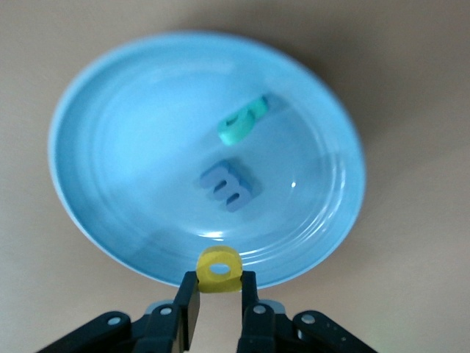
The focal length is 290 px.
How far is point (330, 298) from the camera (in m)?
0.277
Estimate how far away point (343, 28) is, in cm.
14.7
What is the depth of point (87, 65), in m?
0.163
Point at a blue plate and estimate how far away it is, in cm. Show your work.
Position in the image: (95, 95)
Edges: (49, 156), (364, 164)
Apparent size = √((364 - 49)² + (164 - 156)²) = 315 px
Physical size ≈ 18.6 cm
Depth = focal length · physical size / apparent size = 290 · 18.6 / 315 = 17.1 cm
